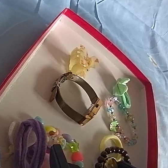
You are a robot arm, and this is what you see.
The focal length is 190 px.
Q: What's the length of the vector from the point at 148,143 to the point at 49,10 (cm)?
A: I get 29.4 centimetres.
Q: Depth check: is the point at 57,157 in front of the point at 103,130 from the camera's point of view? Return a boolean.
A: true
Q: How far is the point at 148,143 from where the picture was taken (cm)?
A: I'd say 25.8 centimetres.
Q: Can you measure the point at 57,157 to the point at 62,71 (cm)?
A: I get 14.3 centimetres.
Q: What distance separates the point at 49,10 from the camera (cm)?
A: Somewhere near 34.5 centimetres.
